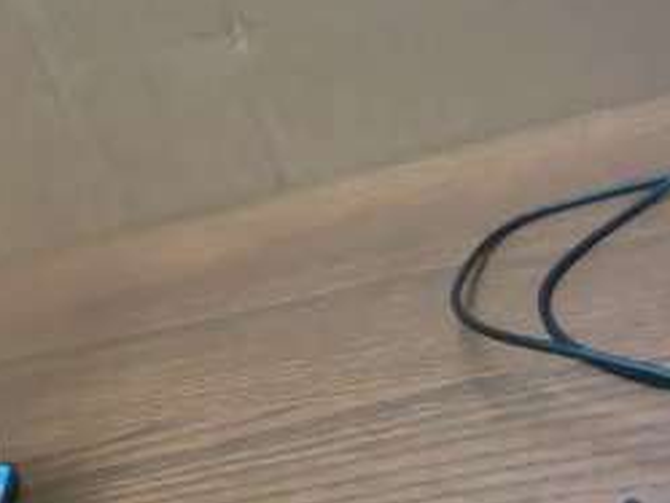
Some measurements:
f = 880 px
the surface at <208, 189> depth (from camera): 65.9 cm
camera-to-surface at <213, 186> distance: 65.7 cm
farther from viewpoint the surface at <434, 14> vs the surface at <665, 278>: The surface at <434, 14>
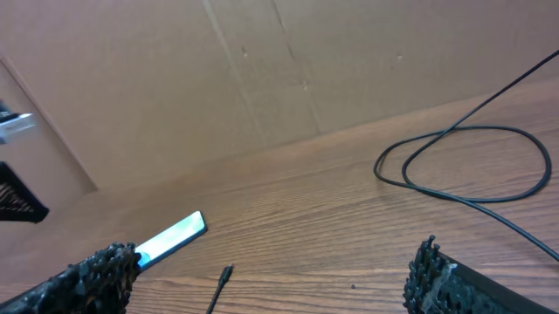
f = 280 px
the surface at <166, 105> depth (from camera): 73.4 cm
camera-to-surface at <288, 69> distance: 59.7 cm
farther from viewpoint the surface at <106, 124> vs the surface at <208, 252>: The surface at <106, 124>
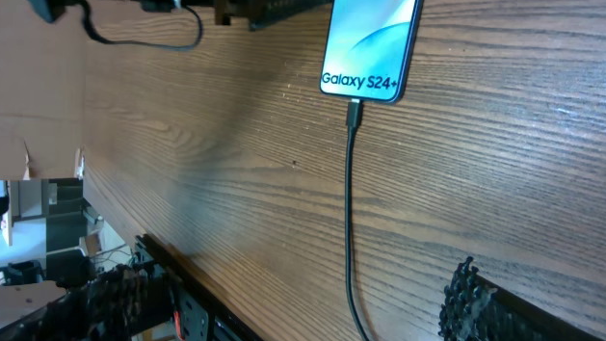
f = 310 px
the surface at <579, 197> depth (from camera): 17.3 cm
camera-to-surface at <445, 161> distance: 21.8 cm
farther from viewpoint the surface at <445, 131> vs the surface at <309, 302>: The surface at <309, 302>
